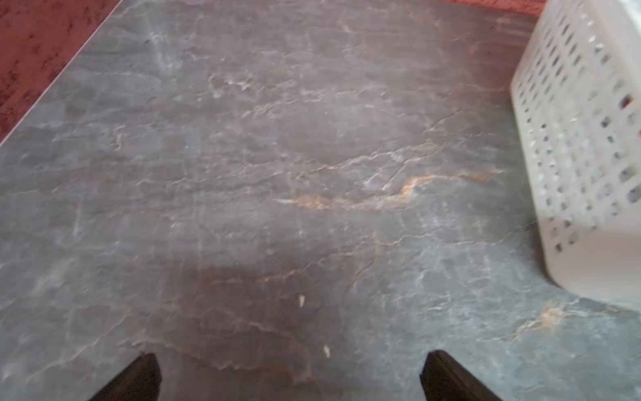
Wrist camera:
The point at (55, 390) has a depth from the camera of twelve centimetres.
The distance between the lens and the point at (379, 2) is thirty-five centimetres.
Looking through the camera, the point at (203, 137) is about twenty-one centimetres away.
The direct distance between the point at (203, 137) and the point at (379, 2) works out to twenty-seven centimetres.
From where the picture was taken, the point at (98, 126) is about twenty centimetres away.
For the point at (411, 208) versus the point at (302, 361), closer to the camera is the point at (302, 361).
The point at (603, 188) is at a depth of sixteen centimetres.
